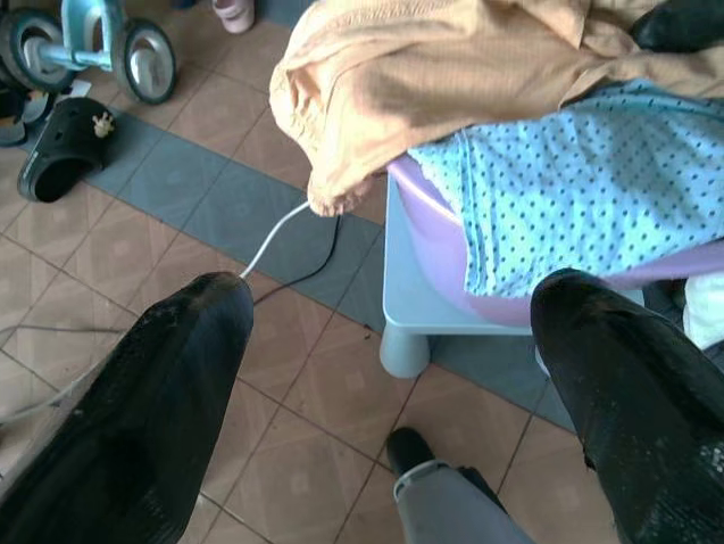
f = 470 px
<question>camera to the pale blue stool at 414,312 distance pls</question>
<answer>Approximately 52.0 cm.</answer>
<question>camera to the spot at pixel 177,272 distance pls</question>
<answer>Approximately 88.4 cm.</answer>
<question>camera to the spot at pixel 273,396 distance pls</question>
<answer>Approximately 80.4 cm.</answer>
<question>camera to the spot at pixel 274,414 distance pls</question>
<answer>Approximately 79.5 cm.</answer>
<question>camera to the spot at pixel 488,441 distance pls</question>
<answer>Approximately 74.0 cm.</answer>
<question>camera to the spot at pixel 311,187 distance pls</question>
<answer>Approximately 37.7 cm.</answer>
